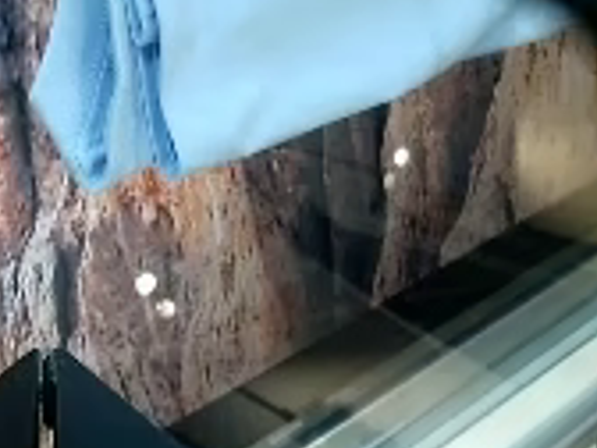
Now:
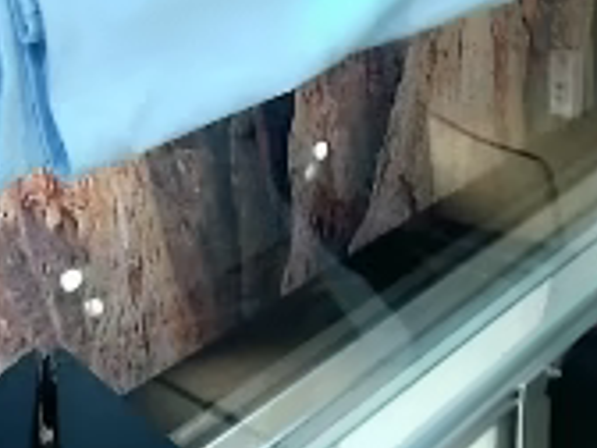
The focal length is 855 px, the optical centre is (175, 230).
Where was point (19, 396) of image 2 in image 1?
on the gripper
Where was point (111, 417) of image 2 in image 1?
on the gripper
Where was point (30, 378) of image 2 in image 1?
on the gripper
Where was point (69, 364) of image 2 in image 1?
on the gripper
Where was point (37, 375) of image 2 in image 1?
on the gripper
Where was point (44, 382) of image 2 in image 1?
on the gripper
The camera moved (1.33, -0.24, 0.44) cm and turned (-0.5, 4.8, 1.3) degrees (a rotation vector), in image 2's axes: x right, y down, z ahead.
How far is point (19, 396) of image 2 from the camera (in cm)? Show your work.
Match in image 1: it moves with the camera, so can't triangulate
Estimated depth ≈ 13.7 cm
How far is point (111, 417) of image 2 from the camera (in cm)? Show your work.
Match in image 1: it moves with the camera, so can't triangulate
Estimated depth ≈ 12.8 cm
